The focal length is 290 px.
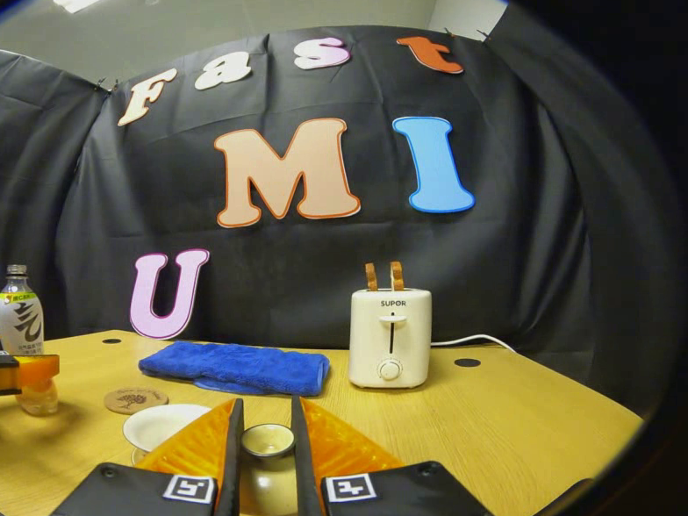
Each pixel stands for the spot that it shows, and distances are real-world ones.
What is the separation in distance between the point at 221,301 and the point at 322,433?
71.9 cm

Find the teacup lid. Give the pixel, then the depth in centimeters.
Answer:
(268, 440), 9.6 centimeters

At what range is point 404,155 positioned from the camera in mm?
675

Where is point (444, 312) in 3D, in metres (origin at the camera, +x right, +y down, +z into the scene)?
(0.249, 0.142, 0.641)

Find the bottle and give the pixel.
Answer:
[19, 324]

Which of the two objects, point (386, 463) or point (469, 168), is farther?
point (469, 168)

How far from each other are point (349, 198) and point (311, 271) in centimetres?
23.0

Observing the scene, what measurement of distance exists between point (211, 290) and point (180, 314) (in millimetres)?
125

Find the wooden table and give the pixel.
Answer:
(542, 431)

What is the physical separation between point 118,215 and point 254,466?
97.9cm

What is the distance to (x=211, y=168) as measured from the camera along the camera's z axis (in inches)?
28.10

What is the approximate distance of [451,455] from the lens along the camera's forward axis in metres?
0.201

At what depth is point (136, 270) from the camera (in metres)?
0.711

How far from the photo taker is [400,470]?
6.3 centimetres

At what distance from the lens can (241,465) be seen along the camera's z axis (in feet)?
0.261

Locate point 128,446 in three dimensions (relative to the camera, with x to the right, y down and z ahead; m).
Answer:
(-0.200, 0.217, 0.156)

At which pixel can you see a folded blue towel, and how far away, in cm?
(236, 368), 40.5 cm

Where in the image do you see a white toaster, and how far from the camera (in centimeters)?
(390, 336), 40.1 centimeters

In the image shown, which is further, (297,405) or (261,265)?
(261,265)

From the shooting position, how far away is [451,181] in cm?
64.4

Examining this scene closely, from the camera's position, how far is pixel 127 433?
0.119 m

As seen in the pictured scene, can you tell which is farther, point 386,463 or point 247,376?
point 247,376
